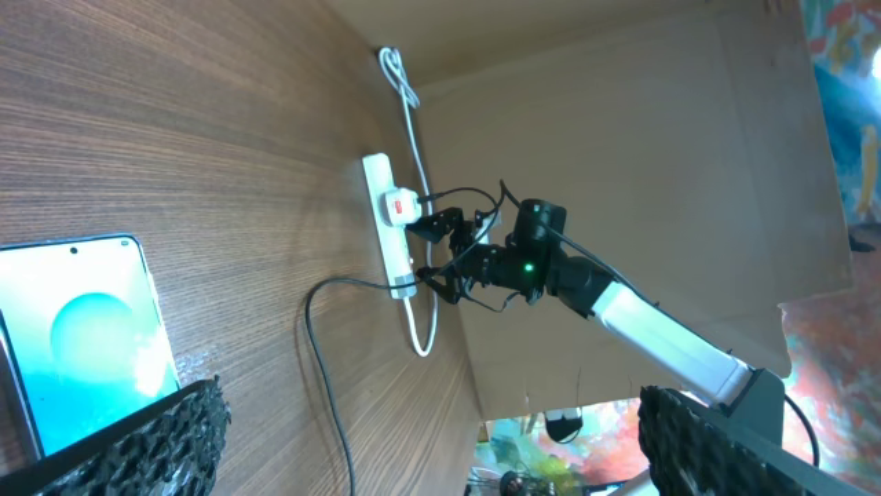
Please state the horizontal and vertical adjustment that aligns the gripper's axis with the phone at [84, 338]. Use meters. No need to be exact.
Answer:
0.16 m to the left; 0.05 m down.
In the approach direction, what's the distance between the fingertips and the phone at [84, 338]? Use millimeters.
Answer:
Approx. 93 mm.
